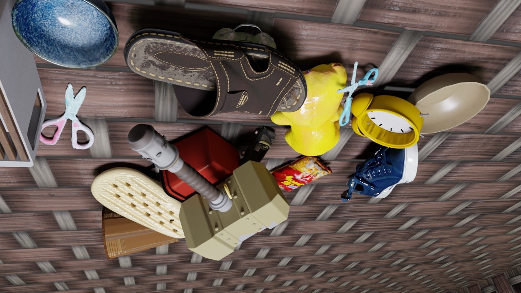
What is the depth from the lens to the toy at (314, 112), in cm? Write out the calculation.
Opposite edges: (315, 66), (315, 156)
Physical size across the line of sight ≈ 15.8 cm
Size in the image = 156 - 66 = 90 px
Focal length ≈ 370 px
Distance from the camera = focal length · physical size / size in the image = 370 · 15.8 / 90 = 65.0 cm
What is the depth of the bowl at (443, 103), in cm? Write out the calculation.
Opposite edges: (420, 111), (486, 85)
Physical size across the line of sight ≈ 13.4 cm
Size in the image = √((486 - 420)² + (111 - 85)²) = 71 px
Distance from the camera = focal length · physical size / size in the image = 370 · 13.4 / 71 = 69.8 cm
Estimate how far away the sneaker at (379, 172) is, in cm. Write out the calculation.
Opposite edges: (342, 200), (417, 144)
Physical size across the line of sight ≈ 21.2 cm
Size in the image = √((417 - 342)² + (200 - 144)²) = 94 px
Distance from the camera = focal length · physical size / size in the image = 370 · 21.2 / 94 = 83.4 cm
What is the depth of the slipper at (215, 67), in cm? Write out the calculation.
Opposite edges: (124, 60), (307, 87)
Physical size across the line of sight ≈ 25.3 cm
Size in the image = √((307 - 124)² + (87 - 60)²) = 185 px
Distance from the camera = focal length · physical size / size in the image = 370 · 25.3 / 185 = 50.6 cm
